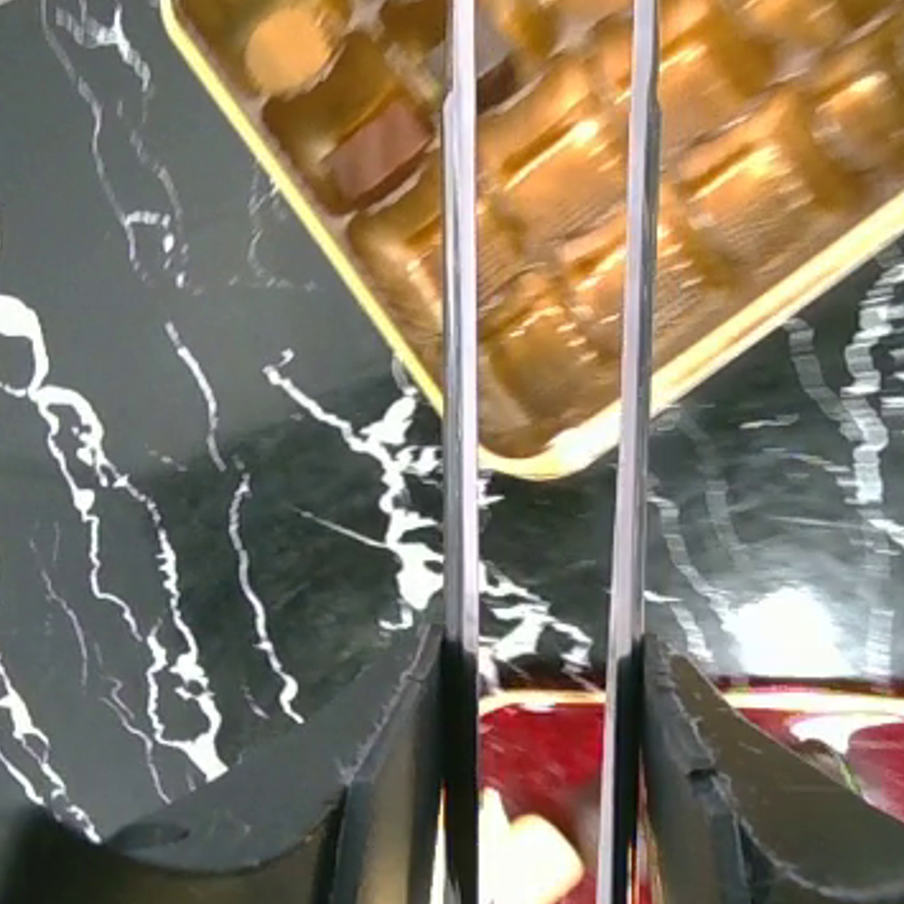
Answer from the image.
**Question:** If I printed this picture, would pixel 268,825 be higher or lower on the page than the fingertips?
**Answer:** Lower.

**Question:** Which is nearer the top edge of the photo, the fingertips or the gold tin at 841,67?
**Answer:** The gold tin at 841,67.

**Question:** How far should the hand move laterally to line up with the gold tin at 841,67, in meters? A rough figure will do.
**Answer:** 0.08 meters to the right.

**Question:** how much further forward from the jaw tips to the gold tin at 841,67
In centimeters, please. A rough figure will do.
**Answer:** About 21 centimeters.

